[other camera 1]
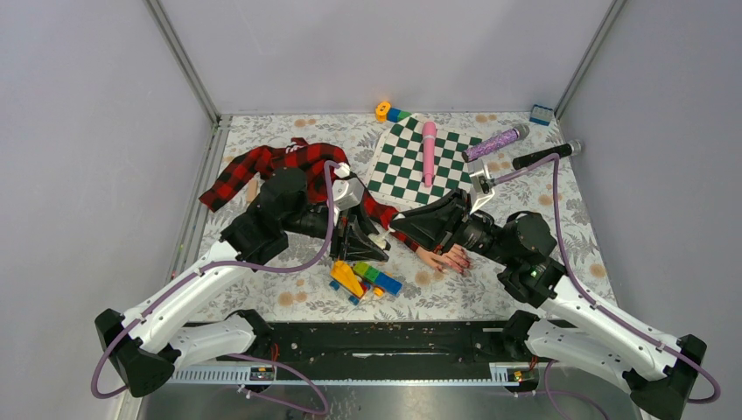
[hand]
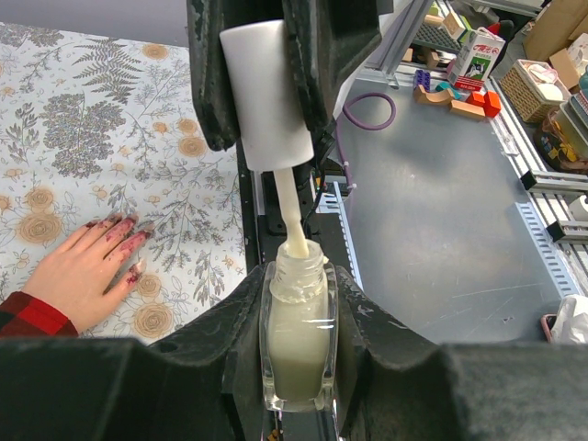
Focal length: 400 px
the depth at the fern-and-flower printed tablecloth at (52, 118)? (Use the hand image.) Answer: Around 53.5 cm
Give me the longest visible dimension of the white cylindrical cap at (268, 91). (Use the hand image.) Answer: Around 3.0 cm
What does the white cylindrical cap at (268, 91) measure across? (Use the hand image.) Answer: Around 1.4 cm
